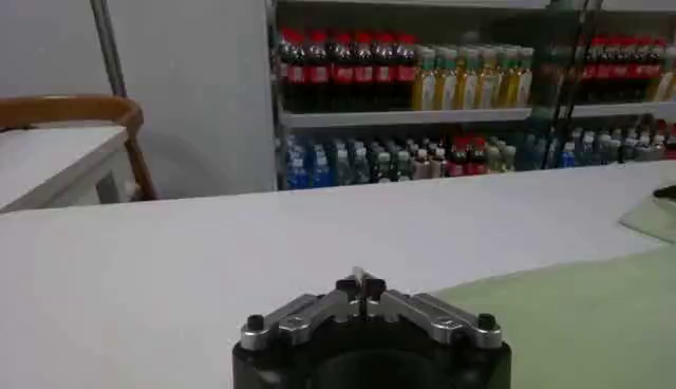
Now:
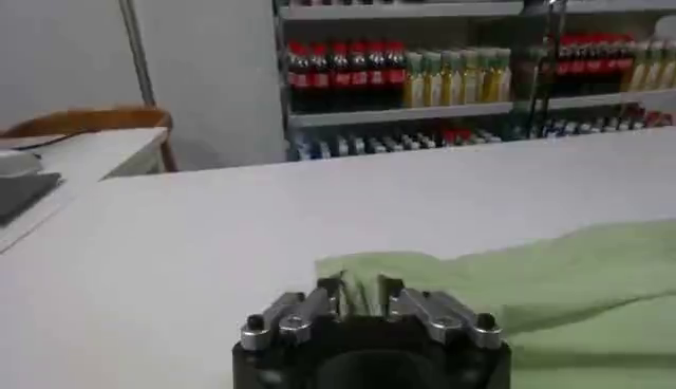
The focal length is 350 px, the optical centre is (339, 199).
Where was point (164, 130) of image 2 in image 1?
[122, 131]
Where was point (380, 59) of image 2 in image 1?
[388, 53]
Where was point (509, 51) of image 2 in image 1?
[532, 50]
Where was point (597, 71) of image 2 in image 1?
[623, 77]
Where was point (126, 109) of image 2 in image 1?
[85, 96]
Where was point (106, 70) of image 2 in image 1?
[67, 51]
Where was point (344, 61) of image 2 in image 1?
[347, 54]
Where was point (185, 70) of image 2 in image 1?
[161, 56]
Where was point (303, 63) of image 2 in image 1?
[299, 54]
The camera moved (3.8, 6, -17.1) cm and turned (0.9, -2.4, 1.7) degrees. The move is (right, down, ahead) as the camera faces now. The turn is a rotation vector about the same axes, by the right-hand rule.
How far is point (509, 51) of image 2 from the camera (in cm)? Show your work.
Same point in image 1: (532, 50)
Lens distortion: small
Without the rotation = (532, 50) rotated by (-0.9, 2.4, -1.7) degrees = (546, 47)
Parallax in x = 546 − 509 = 37 px
Pixels from centre = 546 − 339 = 207 px
Depth = (focal length × move right − pixels from centre × move ahead) / parallax = (350 × 3.8 − 207 × (-17.1)) / 37 = (1330 − (-3539.7)) / 37 = 4869.7 / 37 = 131.6 cm
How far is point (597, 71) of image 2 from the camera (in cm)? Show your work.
Same point in image 1: (623, 77)
Lens distortion: small
Without the rotation = (623, 77) rotated by (-0.9, 2.4, -1.7) degrees = (643, 70)
Parallax in x = 643 − 597 = 46 px
Pixels from centre = 643 − 339 = 304 px
Depth = (focal length × move right − pixels from centre × move ahead) / parallax = (350 × 3.8 − 304 × (-17.1)) / 46 = (1330 − (-5198.4)) / 46 = 6528.4 / 46 = 141.9 cm
